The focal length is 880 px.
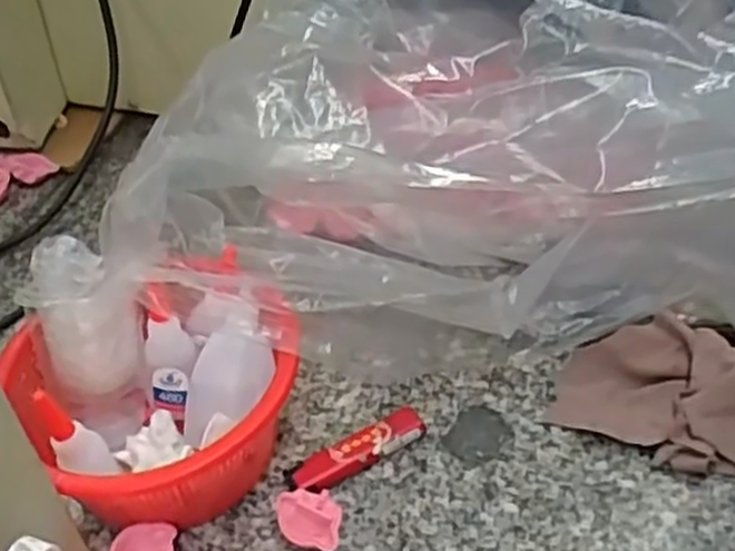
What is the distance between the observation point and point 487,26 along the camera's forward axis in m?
0.700

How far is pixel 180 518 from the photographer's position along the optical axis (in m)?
0.423

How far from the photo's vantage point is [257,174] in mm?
414

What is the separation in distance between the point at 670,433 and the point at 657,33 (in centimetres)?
20.8

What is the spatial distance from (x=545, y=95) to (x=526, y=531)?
0.691 ft

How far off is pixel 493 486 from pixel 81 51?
0.484 metres

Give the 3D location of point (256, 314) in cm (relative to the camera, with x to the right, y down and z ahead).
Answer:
(-5.2, 1.8, 41.4)

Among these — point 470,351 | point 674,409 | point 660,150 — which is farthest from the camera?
point 470,351

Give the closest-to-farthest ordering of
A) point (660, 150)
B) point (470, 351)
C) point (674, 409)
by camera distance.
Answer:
1. point (660, 150)
2. point (674, 409)
3. point (470, 351)

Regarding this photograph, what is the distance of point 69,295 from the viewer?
41.2 cm

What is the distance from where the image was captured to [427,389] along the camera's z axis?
48.8 cm

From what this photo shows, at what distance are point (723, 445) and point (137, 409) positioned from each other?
0.298 meters

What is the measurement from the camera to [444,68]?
45.4 centimetres

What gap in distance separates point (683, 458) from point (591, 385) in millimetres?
60

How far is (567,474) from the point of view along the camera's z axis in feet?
1.439

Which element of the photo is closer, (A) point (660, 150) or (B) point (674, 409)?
(A) point (660, 150)

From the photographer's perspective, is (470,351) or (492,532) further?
(470,351)

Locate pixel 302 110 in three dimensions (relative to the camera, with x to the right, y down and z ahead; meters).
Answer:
(-0.031, -0.079, 0.420)

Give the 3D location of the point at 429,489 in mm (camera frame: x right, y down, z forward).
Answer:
(30, 106, 440)

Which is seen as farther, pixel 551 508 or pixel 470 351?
pixel 470 351

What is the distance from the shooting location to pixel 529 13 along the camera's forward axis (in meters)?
0.491

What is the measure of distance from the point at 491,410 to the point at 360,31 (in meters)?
0.243

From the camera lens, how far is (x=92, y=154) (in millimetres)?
695
